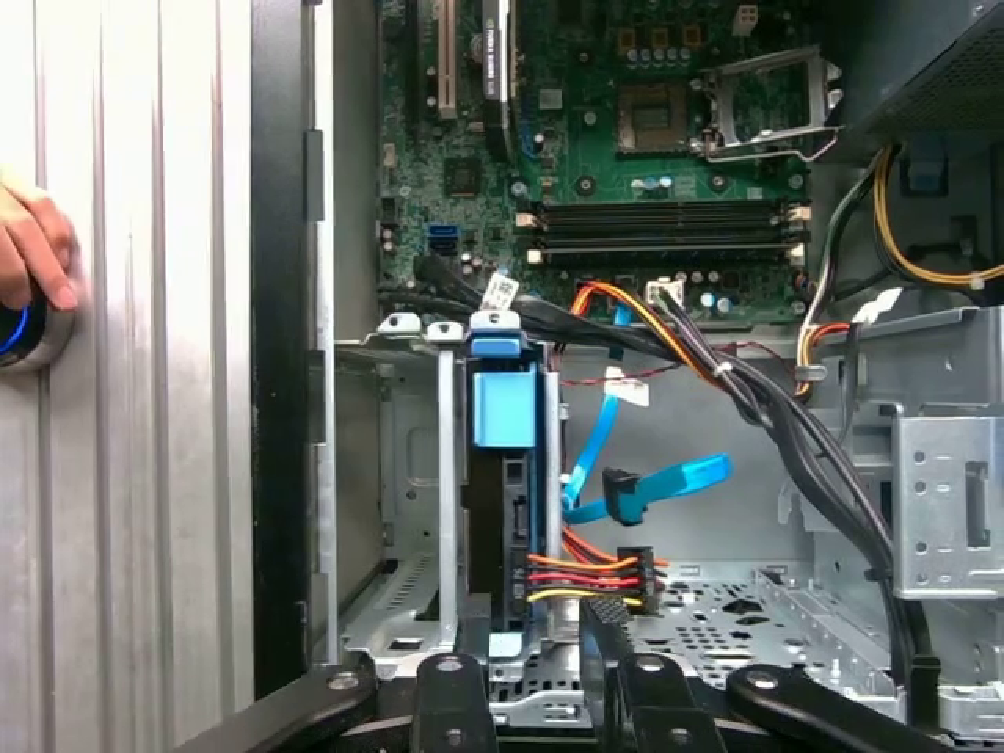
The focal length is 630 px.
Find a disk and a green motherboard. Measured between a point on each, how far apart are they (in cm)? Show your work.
Disk: pixel (505, 472), depth ≈ 22.4 cm
Green motherboard: pixel (661, 141), depth ≈ 35.5 cm
Difference in the image plane ≈ 19.3 cm
Depth difference = 35.5 - 22.4 = 13.1 cm
Distance = sqrt(difference in the image plane^2 + depth difference^2) = sqrt(19.3^2 + 13.1^2) = 23.3 cm
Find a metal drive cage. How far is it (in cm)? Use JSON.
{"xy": [447, 487], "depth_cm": 22.3}
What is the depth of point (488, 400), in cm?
22.0
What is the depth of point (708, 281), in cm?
34.9
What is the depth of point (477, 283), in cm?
36.1
